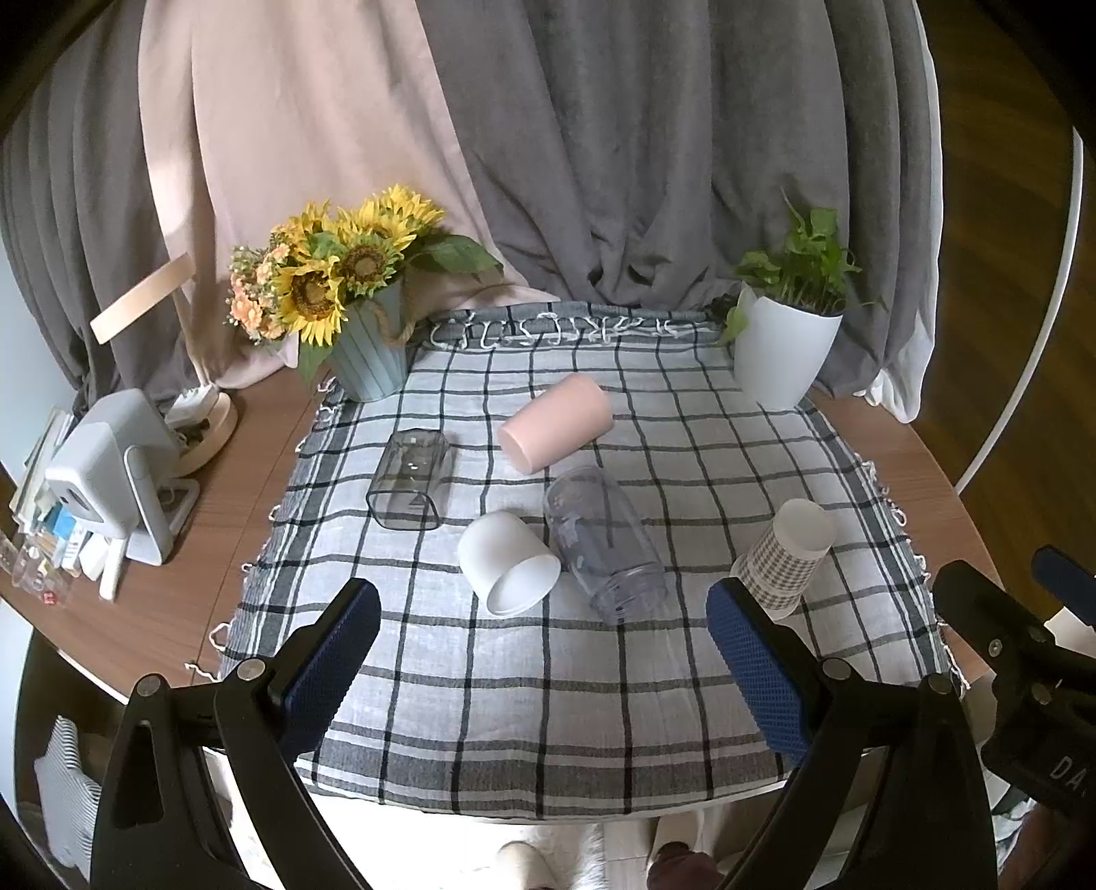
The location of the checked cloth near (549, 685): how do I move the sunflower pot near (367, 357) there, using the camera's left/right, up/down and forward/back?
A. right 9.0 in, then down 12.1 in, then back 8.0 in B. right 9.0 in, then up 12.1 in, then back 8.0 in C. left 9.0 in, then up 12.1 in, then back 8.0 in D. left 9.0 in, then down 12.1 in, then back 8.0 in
A
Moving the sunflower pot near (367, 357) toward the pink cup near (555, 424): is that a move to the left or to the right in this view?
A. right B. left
A
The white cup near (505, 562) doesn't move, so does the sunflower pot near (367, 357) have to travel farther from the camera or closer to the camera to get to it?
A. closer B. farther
A
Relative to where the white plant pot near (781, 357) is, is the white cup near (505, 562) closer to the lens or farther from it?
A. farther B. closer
B
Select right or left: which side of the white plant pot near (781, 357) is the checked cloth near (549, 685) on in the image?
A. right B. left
B
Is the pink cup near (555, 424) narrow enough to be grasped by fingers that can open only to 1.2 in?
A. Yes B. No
B
